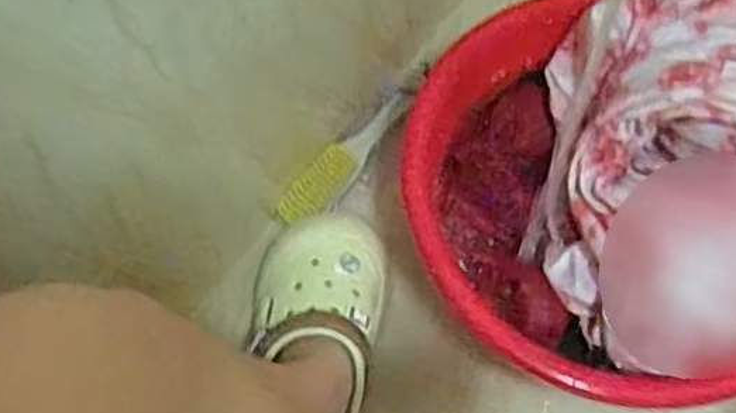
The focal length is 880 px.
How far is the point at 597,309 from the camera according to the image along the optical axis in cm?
69.8

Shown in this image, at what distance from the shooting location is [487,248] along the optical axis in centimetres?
73.0

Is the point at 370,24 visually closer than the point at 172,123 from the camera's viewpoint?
No

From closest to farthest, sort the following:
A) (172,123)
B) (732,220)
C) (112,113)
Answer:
(112,113) < (172,123) < (732,220)

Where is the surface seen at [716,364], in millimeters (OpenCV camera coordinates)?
(255, 116, 640)

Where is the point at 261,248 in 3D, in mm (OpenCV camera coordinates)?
(-96, 38, 790)

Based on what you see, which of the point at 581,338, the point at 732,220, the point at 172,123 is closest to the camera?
the point at 172,123

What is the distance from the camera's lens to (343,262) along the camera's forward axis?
73.2 cm

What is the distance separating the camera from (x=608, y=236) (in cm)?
68.3

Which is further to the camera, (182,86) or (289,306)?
(289,306)

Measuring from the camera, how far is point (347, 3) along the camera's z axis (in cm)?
68.4

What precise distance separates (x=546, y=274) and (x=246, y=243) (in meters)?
0.260

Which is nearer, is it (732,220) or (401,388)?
(732,220)

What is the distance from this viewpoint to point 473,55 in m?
0.759

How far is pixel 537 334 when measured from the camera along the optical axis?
71.4 centimetres

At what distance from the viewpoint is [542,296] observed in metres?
0.719

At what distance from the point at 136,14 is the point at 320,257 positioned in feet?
1.086

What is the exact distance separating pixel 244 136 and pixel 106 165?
164mm

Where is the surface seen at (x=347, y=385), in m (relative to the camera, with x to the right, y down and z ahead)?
(-0.016, 0.141, 0.686)

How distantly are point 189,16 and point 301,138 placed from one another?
270mm

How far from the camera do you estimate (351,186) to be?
0.823 meters

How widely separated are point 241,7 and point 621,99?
30.0cm

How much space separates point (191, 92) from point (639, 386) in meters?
0.397
